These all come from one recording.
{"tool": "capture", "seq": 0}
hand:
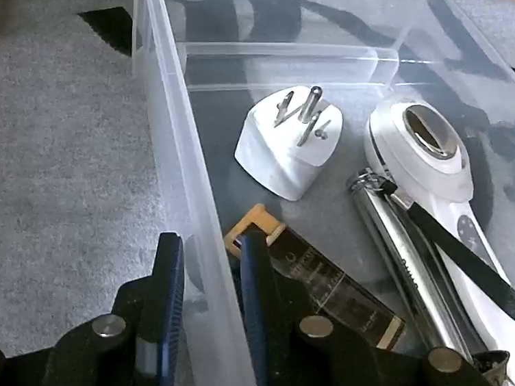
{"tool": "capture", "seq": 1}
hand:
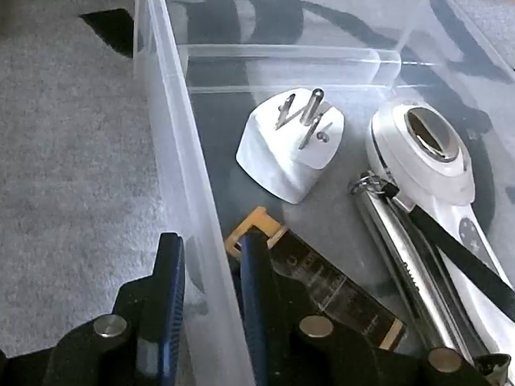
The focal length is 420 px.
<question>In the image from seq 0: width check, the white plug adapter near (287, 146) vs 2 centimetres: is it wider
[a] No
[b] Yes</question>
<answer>b</answer>
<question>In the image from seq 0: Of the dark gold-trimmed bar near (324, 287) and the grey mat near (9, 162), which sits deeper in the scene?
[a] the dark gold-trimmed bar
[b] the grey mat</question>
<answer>b</answer>
